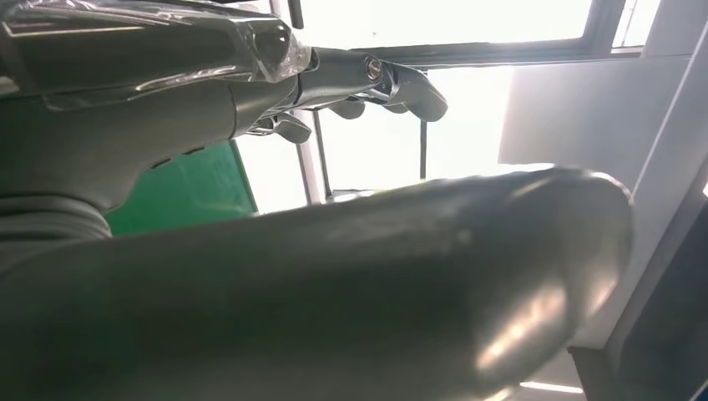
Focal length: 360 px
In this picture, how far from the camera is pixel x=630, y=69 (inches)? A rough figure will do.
62 inches.
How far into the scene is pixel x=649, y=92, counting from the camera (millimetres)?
1593 millimetres.
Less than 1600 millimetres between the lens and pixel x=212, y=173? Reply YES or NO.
YES.
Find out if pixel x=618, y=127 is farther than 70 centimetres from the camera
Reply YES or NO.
YES.
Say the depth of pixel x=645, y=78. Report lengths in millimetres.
1573 millimetres.
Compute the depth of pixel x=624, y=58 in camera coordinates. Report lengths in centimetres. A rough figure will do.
157 centimetres.
